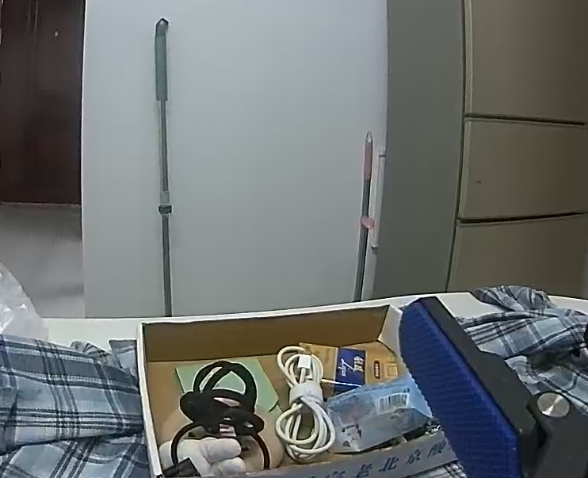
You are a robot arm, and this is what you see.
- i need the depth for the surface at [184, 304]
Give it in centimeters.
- 152.1 centimeters
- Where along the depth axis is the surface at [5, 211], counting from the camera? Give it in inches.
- 137.7 inches
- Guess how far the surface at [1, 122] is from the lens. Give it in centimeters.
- 343.0 centimeters
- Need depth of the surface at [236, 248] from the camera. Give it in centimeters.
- 151.8 centimeters
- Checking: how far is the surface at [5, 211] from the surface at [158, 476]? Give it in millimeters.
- 3995 millimeters
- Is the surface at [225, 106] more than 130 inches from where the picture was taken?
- no
